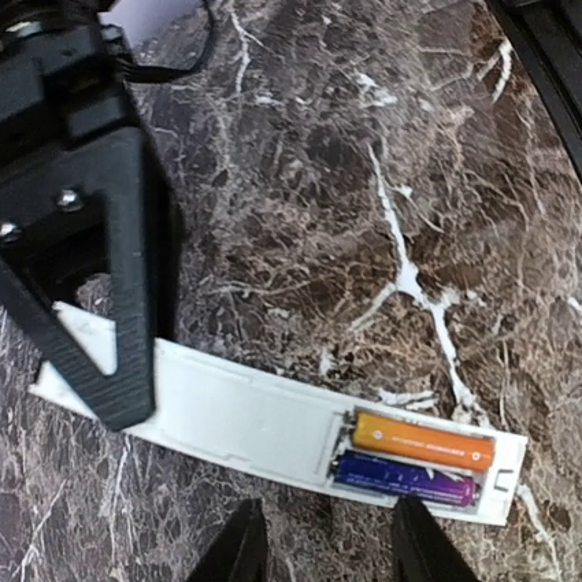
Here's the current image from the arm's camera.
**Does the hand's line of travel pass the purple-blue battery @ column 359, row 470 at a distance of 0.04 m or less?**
Yes.

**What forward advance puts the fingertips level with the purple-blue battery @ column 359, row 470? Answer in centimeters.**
2.7 cm.

